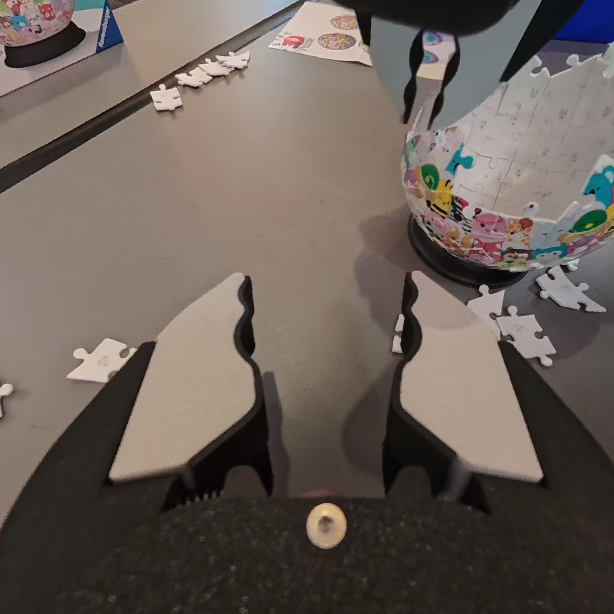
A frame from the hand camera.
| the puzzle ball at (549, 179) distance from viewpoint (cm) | 18 |
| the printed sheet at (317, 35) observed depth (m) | 0.39 |
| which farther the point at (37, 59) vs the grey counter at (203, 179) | point at (37, 59) |
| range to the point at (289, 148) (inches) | 11 |
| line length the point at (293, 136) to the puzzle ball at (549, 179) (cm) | 20 |
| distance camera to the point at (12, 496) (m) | 0.16 |
